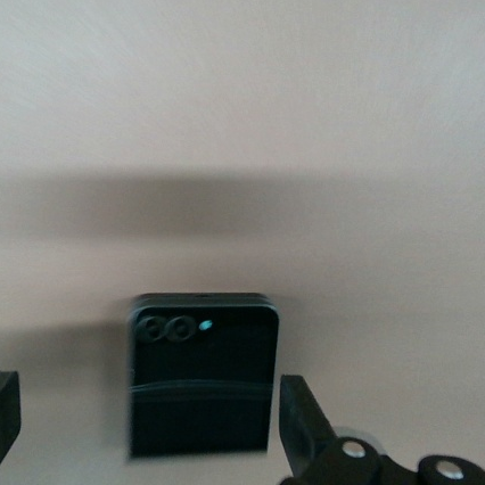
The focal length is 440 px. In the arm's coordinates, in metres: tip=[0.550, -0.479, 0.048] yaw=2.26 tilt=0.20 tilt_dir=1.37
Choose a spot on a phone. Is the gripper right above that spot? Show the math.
Phone: at (202, 347)
Going straight down, the gripper lands at: (145, 331)
Gap right in the image: about 0.026 m
Gap up in the image: about -0.011 m
Image right, in the arm's axes = (cos(yaw), sin(yaw)) = (cos(2.26), sin(2.26)) = (-0.636, 0.772)
Image up, in the arm's axes = (-sin(yaw), cos(yaw)) = (-0.772, -0.636)
Move = gap right * image right + gap up * image up = 0.026 * (-0.636, 0.772) + (-0.011) * (-0.772, -0.636) = (-0.008, 0.027) m
New position = tip + move = (0.550, -0.479) + (-0.008, 0.027) = (0.542, -0.452) m
Length of the move = sqrt((-0.008)^2 + 0.027^2) = 0.028 m
Lined up (within 0.02 m)? 0.028 >= 0.02, so no
